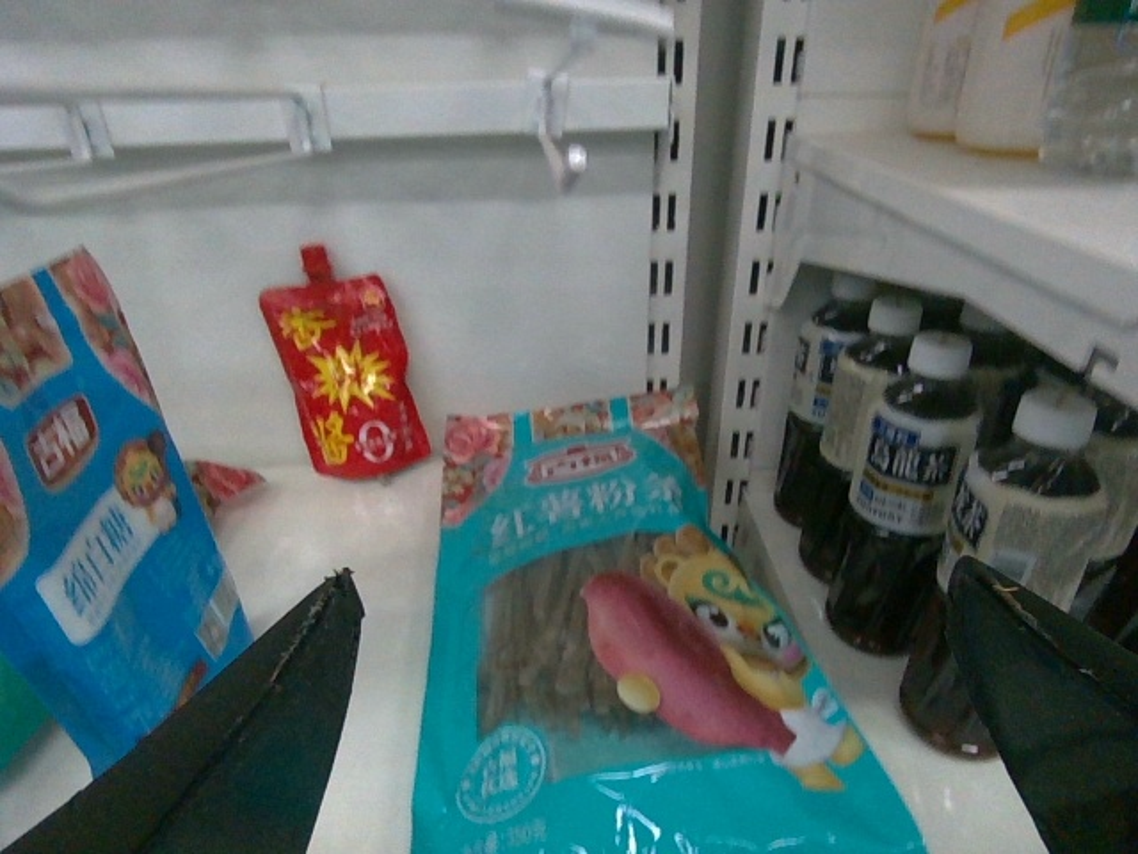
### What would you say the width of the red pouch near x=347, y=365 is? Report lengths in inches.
I'd put it at 3.6 inches.

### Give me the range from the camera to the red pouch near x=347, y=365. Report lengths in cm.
Depth: 52.8 centimetres.

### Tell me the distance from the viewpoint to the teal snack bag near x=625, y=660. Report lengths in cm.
That's 33.7 centimetres.

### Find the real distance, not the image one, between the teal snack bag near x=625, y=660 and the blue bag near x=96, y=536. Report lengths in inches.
About 9.1 inches.

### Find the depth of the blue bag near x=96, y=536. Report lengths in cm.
The depth is 28.6 centimetres.

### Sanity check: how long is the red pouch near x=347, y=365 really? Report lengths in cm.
Estimated 17.5 centimetres.

